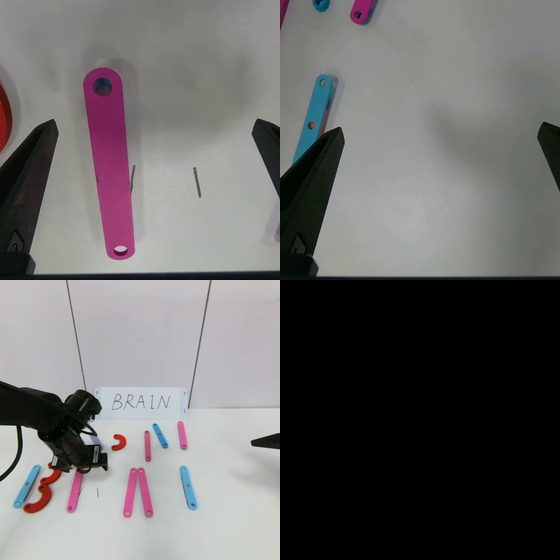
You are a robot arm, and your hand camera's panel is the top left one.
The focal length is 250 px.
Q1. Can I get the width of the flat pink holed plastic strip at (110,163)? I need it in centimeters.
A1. Close to 2.0 centimeters.

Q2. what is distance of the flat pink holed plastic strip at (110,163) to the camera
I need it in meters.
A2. Estimated at 0.145 meters.

